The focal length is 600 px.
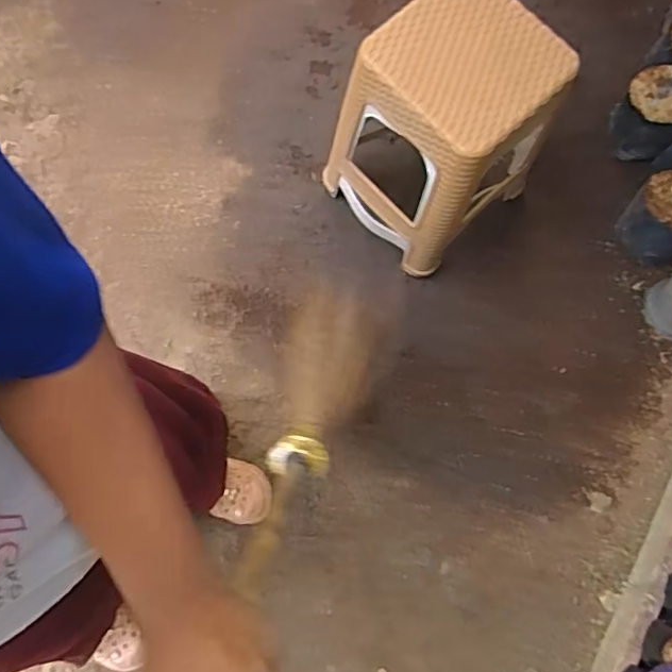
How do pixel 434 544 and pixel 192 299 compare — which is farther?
pixel 192 299

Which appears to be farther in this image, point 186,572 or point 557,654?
point 557,654

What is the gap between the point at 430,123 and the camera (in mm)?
927

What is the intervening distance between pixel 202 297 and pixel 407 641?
32.93 inches

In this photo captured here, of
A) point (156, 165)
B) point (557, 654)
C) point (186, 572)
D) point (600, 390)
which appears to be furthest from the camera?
point (156, 165)

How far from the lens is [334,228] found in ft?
4.535

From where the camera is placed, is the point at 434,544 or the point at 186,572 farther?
the point at 434,544

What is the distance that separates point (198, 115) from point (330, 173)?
42.1 cm

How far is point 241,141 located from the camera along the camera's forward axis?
1.479 metres

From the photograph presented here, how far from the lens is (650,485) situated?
125.5 cm

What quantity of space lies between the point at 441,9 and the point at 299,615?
3.797 ft

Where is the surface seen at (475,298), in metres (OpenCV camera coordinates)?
(0.330, -0.090, 1.400)

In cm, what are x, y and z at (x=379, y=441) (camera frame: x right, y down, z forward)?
(9.2, 22.3, 127.5)

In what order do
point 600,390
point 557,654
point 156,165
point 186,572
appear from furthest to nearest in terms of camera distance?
point 156,165, point 600,390, point 557,654, point 186,572

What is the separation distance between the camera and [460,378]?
1.326 m

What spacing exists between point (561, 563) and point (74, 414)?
1.132m

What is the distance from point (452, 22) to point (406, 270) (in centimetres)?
53.1

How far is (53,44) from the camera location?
1.528 metres

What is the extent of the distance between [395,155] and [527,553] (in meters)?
0.949

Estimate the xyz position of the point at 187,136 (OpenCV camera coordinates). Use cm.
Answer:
(-37.2, -50.1, 148.8)

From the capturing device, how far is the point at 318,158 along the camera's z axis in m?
1.441

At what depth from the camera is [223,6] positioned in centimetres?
155.7

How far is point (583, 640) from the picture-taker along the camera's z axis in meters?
1.182
